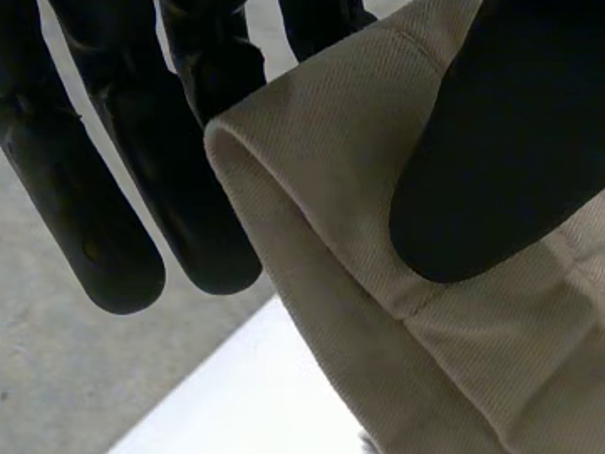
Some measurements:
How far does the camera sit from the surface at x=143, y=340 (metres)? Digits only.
0.601
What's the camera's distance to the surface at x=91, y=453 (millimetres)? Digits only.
572
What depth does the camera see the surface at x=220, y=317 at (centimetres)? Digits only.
63.6
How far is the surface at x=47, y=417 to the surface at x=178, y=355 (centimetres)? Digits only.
12.8
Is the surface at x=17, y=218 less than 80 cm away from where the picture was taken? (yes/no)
Yes.
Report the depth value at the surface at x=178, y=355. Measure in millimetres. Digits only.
616
